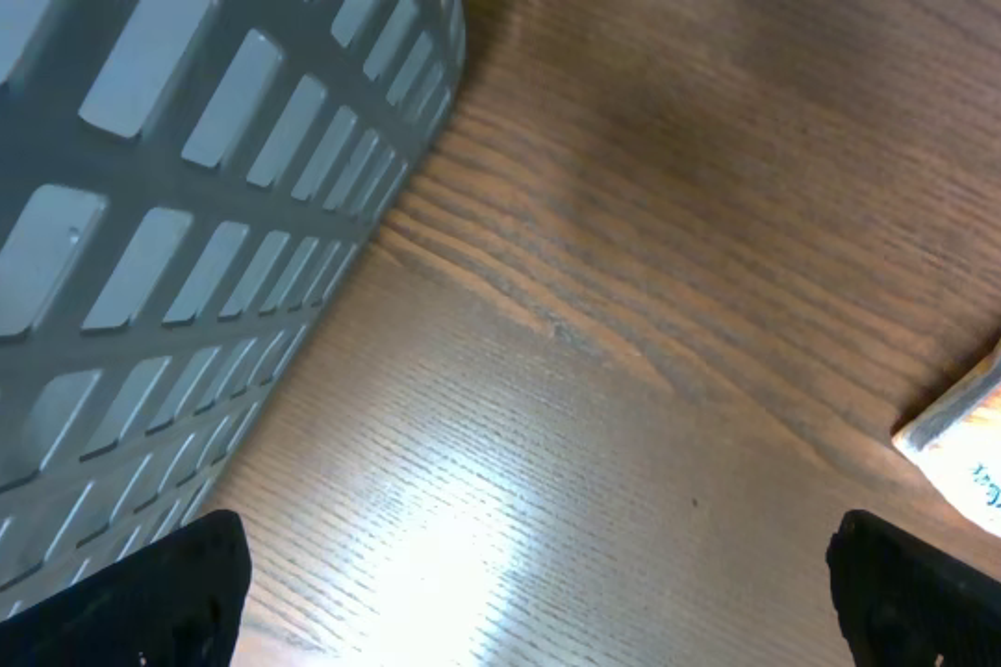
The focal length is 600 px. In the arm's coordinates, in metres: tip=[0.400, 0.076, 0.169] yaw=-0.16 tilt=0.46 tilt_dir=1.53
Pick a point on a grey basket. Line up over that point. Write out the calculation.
Grey basket: pixel (184, 138)
Spot straight below the gripper: (553, 407)
Error right in the picture ≈ -0.061 m
Error up in the picture ≈ 0.067 m
Picture right, in the arm's axes = (cos(yaw), sin(yaw)) = (cos(-0.16), sin(-0.16)) = (0.987, -0.159)
Picture up, in the arm's axes = (-sin(yaw), cos(yaw)) = (0.159, 0.987)
Move = error right * picture right + error up * picture up = -0.061 * (0.987, -0.159) + 0.067 * (0.159, 0.987) = (-0.050, 0.076) m
Goal = tip + move = (0.400, 0.076) + (-0.050, 0.076) = (0.350, 0.152) m
Length of the move = sqrt((-0.050)^2 + 0.076^2) = 0.091 m
Lined up already (within 0.02 m)? 0.091 >= 0.02, so no
